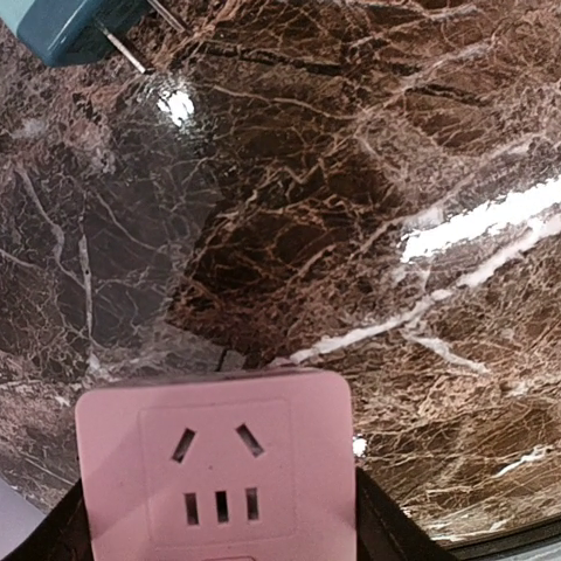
would 2 inches of forward travel leave the gripper short of the teal plug at (66,32)
True or false?
=> False.
If the end effector should aim straight at the teal plug at (66,32), what in-plane move is needed? Round it.
=> 1 inch to the left and 4 inches up.
